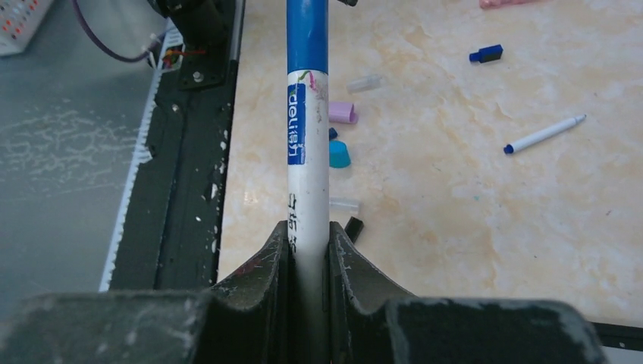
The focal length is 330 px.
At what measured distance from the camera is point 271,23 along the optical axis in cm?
48.6

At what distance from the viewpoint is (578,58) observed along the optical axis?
13.79 inches

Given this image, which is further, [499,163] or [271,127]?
[271,127]

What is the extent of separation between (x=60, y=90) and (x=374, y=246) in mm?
547

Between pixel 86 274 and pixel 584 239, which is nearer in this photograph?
pixel 584 239

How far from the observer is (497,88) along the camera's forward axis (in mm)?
356

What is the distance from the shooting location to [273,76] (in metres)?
0.437

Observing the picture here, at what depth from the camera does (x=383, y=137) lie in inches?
14.13

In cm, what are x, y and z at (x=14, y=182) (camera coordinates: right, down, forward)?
(-41.8, -0.3, 44.1)

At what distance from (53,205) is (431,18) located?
21.14 inches

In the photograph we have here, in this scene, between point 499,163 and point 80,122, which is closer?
point 499,163

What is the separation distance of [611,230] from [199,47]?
522 millimetres

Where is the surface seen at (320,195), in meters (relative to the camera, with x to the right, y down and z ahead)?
(0.000, 0.004, 0.113)

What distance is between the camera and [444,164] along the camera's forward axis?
33.0cm

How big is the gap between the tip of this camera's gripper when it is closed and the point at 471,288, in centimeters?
19.3

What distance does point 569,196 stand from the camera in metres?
0.291

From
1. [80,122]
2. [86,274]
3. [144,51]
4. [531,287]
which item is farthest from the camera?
[144,51]

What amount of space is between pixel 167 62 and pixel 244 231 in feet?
1.023

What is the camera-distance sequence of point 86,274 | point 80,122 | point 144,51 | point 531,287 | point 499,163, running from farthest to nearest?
point 144,51, point 80,122, point 86,274, point 499,163, point 531,287

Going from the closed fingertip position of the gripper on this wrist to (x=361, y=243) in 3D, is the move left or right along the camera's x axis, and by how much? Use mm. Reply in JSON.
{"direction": "right", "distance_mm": 42}

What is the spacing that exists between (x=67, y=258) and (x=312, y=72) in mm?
404

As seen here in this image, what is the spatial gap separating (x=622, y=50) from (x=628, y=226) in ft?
0.660

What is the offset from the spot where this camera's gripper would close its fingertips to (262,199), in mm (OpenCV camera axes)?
(-60, -5, 207)

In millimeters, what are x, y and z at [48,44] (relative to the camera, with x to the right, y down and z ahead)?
(-489, -251, 581)

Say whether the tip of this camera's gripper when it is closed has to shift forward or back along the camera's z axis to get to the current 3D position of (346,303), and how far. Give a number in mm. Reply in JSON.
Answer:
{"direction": "back", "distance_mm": 84}

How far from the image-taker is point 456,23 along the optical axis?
0.409 meters

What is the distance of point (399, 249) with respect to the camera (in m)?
0.302
